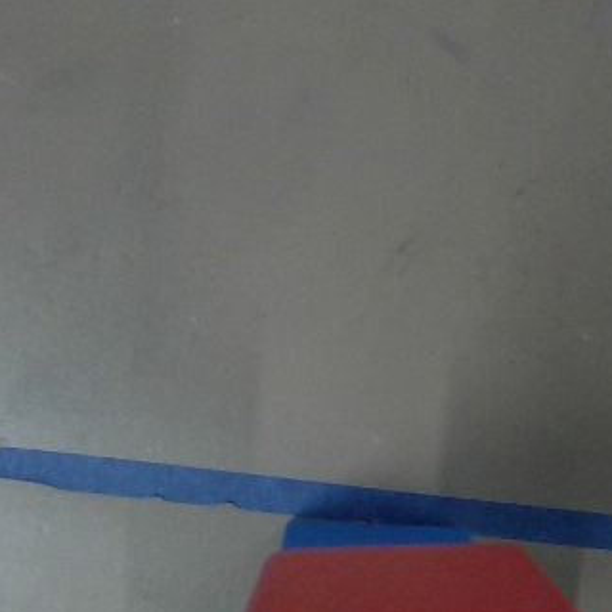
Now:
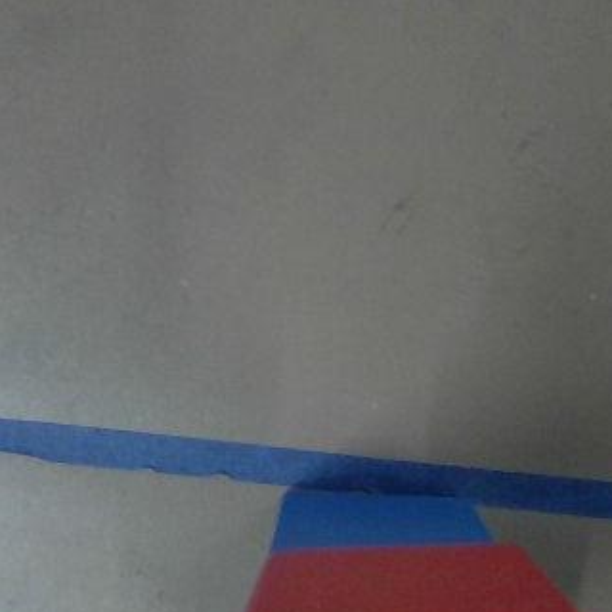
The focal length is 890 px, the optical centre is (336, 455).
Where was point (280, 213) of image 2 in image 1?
[286, 254]
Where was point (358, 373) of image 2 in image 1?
[360, 408]
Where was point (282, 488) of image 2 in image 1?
[285, 517]
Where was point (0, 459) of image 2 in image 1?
[14, 487]
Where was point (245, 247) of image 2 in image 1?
[253, 287]
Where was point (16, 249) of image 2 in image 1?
[33, 286]
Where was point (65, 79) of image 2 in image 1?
[83, 126]
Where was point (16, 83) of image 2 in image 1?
[36, 129]
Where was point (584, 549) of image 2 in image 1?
[577, 579]
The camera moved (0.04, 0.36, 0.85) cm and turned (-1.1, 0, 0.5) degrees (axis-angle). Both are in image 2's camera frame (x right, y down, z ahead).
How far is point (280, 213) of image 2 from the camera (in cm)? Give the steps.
Match in image 1: (286, 254)
Lens distortion: small
With the camera's turn undone = (286, 254) rotated by (1.1, 0, -0.5) degrees = (284, 236)
Disparity in y = 236 - 213 = 23 px
Pixels from centre = 236 - 455 = -219 px
Depth = (focal length · move down - pixels from centre · move ahead) / disparity = (890 · 0.36 - (-219) · 0.85) / 23 = (320.4 - (-186.15)) / 23 = 506.55 / 23 = 22.0 cm
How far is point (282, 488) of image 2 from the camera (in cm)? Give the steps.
Match in image 1: (285, 517)
Lens distortion: small
With the camera's turn undone = (285, 517) rotated by (1.1, 0, -0.5) degrees = (286, 500)
Disparity in y = 500 - 488 = 12 px
Pixels from centre = 500 - 455 = 45 px
Depth = (focal length · move down - pixels from centre · move ahead) / disparity = (890 · 0.36 - 45 · 0.85) / 12 = (320.4 - 38.25) / 12 = 282.15 / 12 = 23.5 cm
